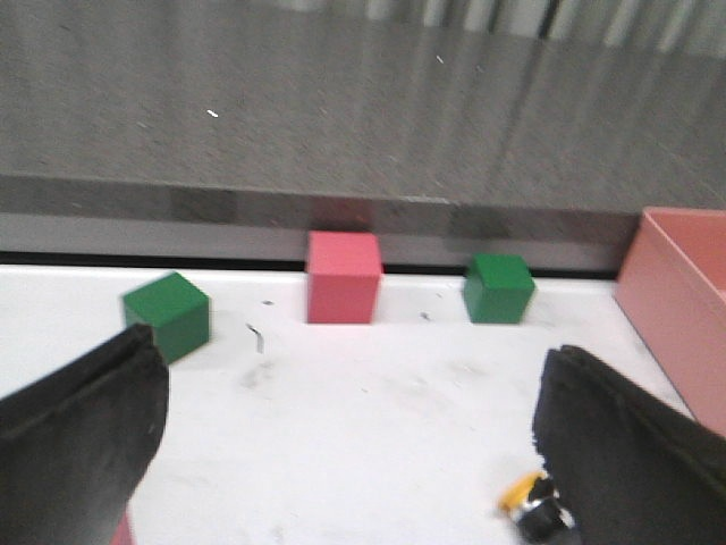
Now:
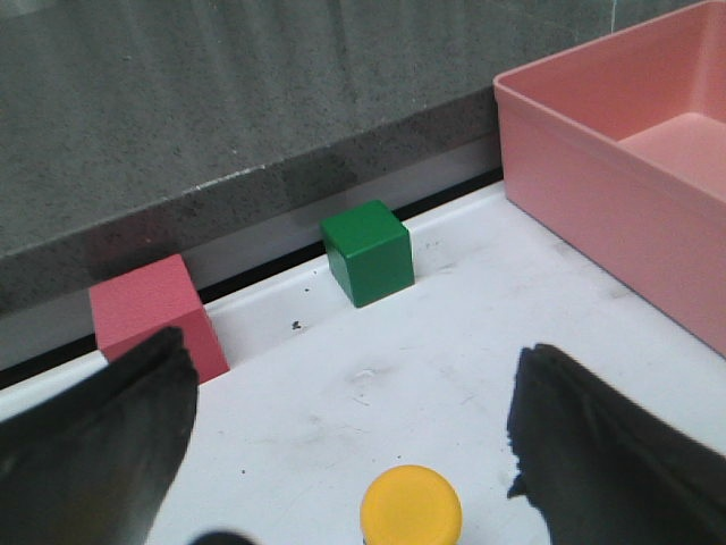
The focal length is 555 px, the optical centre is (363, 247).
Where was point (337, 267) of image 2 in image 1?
[471, 289]
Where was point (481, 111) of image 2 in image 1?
[624, 227]
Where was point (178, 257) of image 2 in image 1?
[372, 236]
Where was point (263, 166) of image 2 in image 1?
[457, 202]
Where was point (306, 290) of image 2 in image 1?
[439, 295]
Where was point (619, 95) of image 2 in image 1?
out of view
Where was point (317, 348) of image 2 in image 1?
[437, 337]
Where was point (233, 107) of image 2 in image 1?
[442, 150]
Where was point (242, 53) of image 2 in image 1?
[457, 110]
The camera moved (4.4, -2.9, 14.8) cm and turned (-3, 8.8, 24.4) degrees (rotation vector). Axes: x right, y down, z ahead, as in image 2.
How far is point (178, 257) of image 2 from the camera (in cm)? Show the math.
Match in image 1: (372, 236)
Lens distortion: small
With the camera's turn undone = (372, 236) rotated by (3, -8.8, -24.4) degrees = (277, 223)
Parallax in x = 277 - 178 = 99 px
Pixels from centre = 277 - 363 = -86 px
Depth = (focal length × move right - pixels from centre × move ahead) / parallax = (555 × 4.4 - (-86) × 14.8) / 99 = (2442 - (-1272.8)) / 99 = 3714.8 / 99 = 37.5 cm
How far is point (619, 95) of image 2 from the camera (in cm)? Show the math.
Match in image 1: out of view, so can't triangulate
Depth ≈ 45.3 cm
